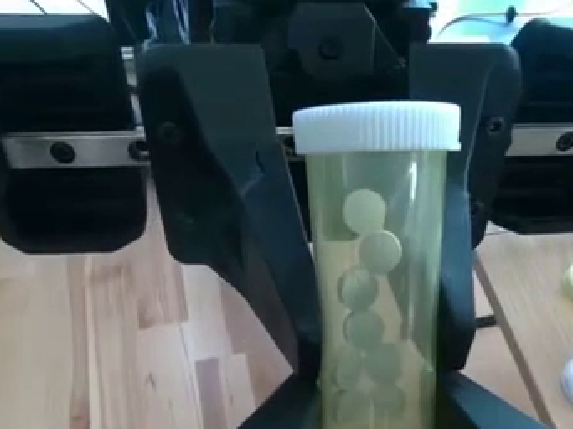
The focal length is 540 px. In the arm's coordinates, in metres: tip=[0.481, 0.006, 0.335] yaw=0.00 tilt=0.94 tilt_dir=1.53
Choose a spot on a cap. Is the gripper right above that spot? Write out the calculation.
Cap: pixel (406, 126)
Spot straight below the gripper: (378, 388)
Gap right in the picture ≈ -0.001 m
Gap up in the picture ≈ 0.026 m
Picture right, in the arm's axes = (cos(yaw), sin(yaw)) = (cos(0.00), sin(0.00)) = (1.000, 0.000)
Picture up, in the arm's axes = (-sin(yaw), cos(yaw)) = (0.000, 1.000)
Move = gap right × picture right + gap up × picture up = -0.001 × (1.000, 0.000) + 0.026 × (0.000, 1.000) = (-0.001, 0.026) m
Target = tip + move = (0.481, 0.006) + (-0.001, 0.026) = (0.480, 0.032) m
Distance to move = √((-0.001)² + 0.026²) = 0.026 m
Lined up (within 0.02 m)? 0.026 ≥ 0.02, so no
